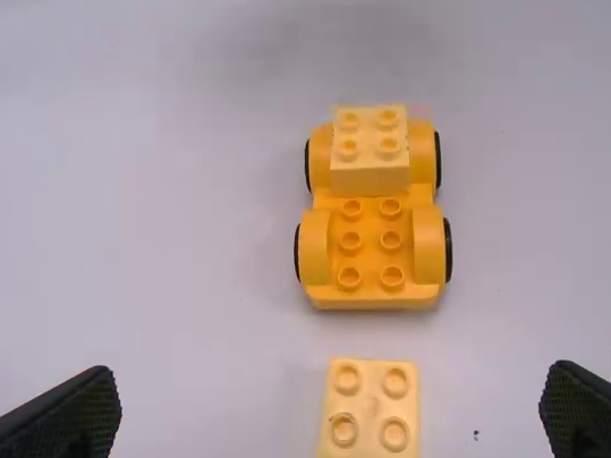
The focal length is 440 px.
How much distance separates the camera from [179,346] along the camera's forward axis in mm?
188

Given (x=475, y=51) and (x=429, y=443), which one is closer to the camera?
(x=429, y=443)

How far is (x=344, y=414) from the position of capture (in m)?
0.140

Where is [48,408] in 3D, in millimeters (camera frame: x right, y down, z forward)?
(-43, 30, 75)

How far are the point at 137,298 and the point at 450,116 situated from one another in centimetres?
18.1

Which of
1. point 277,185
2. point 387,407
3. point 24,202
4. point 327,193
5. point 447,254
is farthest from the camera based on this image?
point 24,202

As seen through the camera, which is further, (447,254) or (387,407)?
(447,254)

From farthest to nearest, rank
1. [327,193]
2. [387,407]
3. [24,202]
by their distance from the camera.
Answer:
[24,202], [327,193], [387,407]

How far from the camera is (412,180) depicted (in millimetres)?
186

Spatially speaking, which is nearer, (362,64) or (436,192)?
(436,192)

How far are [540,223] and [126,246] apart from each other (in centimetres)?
19.4

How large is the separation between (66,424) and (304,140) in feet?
0.612

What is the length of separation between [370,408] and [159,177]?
168mm

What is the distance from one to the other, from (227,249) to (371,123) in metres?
0.088

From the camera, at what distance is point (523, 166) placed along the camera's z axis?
0.206 m

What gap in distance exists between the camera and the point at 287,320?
18.6 centimetres

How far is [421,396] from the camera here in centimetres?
15.9

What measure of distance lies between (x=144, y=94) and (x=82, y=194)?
81mm

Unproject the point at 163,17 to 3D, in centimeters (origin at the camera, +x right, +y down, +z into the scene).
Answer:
(-10.7, -16.0, 33.8)

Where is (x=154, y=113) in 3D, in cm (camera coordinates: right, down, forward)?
(-9.2, -7.1, 27.6)

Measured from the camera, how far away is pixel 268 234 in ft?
0.693

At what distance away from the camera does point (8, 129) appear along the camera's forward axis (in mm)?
294

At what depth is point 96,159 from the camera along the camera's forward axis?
26.3cm
